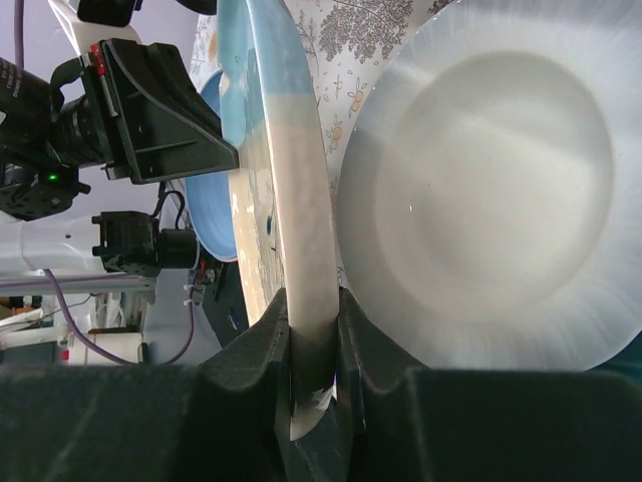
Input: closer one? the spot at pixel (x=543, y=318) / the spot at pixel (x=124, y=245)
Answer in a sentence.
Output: The closer one is the spot at pixel (x=543, y=318).
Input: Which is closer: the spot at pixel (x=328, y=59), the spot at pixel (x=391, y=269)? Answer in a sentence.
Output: That would be the spot at pixel (x=391, y=269).
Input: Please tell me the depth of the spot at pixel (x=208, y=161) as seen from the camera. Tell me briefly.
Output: Estimated at 27.5 cm.
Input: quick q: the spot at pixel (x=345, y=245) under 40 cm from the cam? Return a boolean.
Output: true
